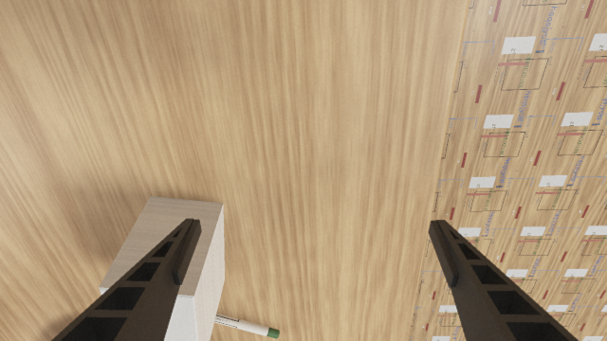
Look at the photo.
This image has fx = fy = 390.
Is the block at column 200, row 272 farther from the camera than the pen at column 247, row 326, or is it the other way around? Answer: the pen
depth of pixel column 148, row 36 Answer: 23.2 cm
For the log: distance between the block at column 200, row 272 and the pen at column 247, row 326? Answer: 16.6 cm
At what distance from the camera does pixel column 350, row 195 appear? Answer: 29.6 cm
Is pixel column 245, row 122 more remote from the camera than pixel column 375, row 3? (Y/N) Answer: Y
50 cm: is pixel column 417, row 138 farther than that from the camera? (Y/N) Answer: N
Range to pixel column 172, row 218? Answer: 28.4 cm
